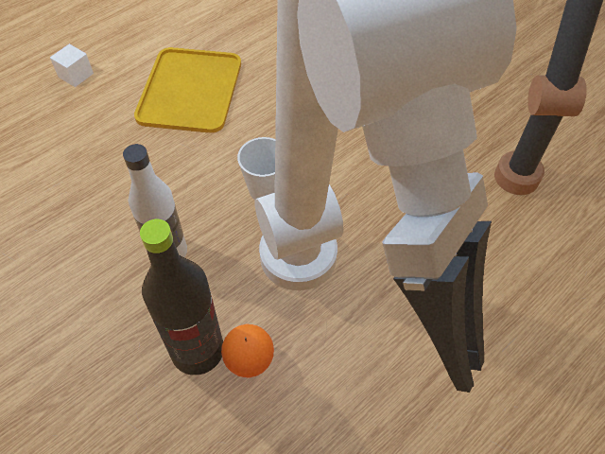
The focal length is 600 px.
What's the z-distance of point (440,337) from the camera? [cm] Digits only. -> 41.3
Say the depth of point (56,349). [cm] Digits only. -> 83.7
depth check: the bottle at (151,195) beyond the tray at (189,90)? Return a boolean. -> False
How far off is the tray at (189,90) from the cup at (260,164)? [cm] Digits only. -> 25.3
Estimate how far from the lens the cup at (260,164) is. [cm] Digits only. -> 98.9
